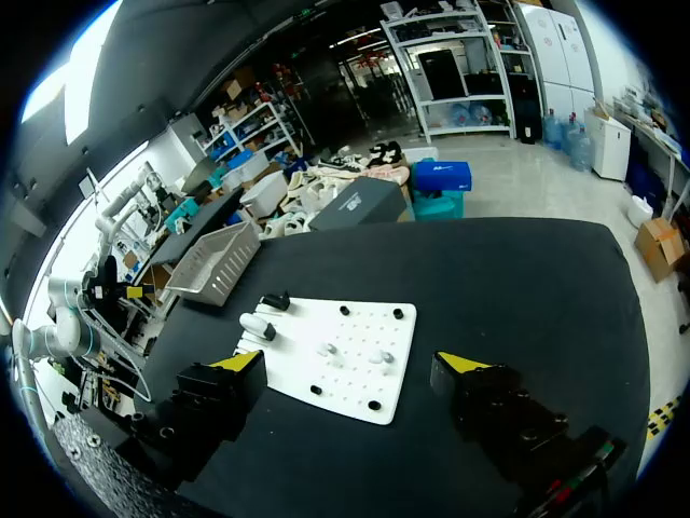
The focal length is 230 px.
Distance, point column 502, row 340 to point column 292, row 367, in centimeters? 28.2
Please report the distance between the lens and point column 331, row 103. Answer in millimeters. 3248
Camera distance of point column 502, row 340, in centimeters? 21.5
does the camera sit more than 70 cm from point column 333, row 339 No
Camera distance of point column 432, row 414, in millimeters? 197
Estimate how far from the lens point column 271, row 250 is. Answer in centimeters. 56.4
